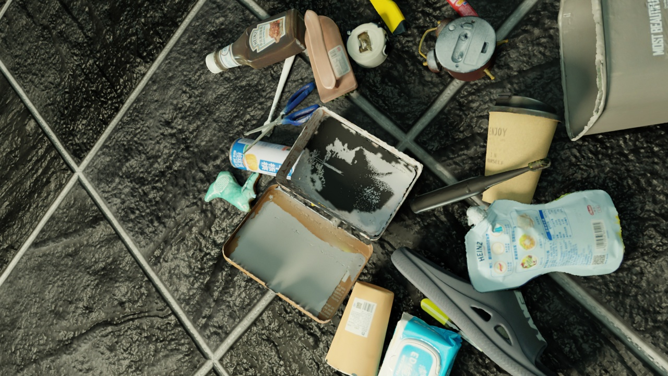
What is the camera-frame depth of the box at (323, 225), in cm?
68.2
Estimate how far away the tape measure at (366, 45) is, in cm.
75.6
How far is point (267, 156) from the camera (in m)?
0.768
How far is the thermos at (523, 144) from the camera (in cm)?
63.1
